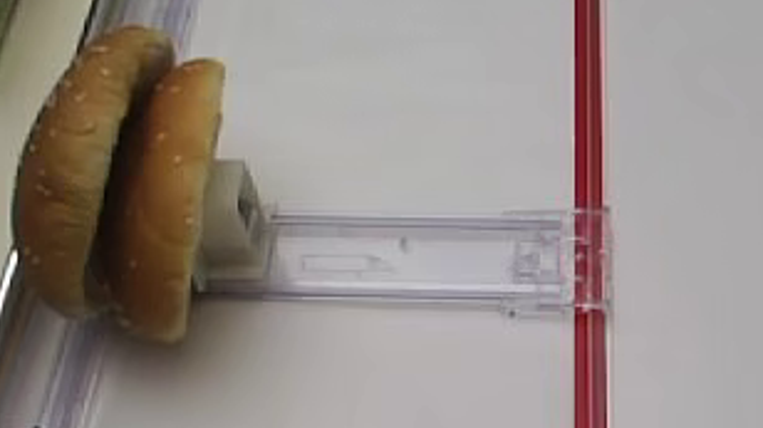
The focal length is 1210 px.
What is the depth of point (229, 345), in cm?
39.2
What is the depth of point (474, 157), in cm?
43.4
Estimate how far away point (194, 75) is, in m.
0.36
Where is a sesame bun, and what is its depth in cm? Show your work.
Position in the image: (60, 181)
Edge pixels: (45, 302), (119, 27)
Apparent span = √((119 − 45)² + (302 − 27)²) = 285 px
True span ≈ 8.3 cm
Depth = focal length × true span ÷ apparent span = 1210 × 8.3 ÷ 285 = 35.2 cm
